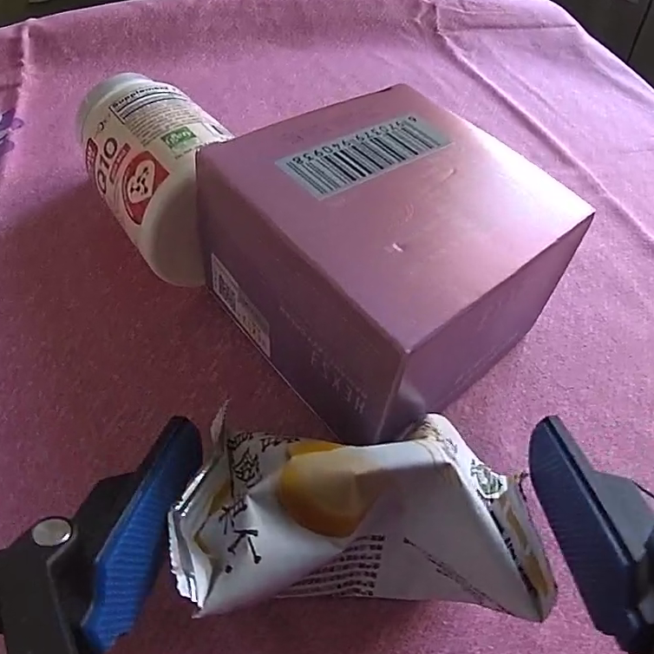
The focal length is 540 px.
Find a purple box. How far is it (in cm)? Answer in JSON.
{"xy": [385, 249], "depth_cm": 11.1}
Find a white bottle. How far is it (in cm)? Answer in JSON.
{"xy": [140, 131], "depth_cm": 14.6}
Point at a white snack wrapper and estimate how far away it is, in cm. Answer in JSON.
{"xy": [414, 519], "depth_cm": 9.3}
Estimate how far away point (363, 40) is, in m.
0.31
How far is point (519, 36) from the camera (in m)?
0.35
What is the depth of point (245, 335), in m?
0.16
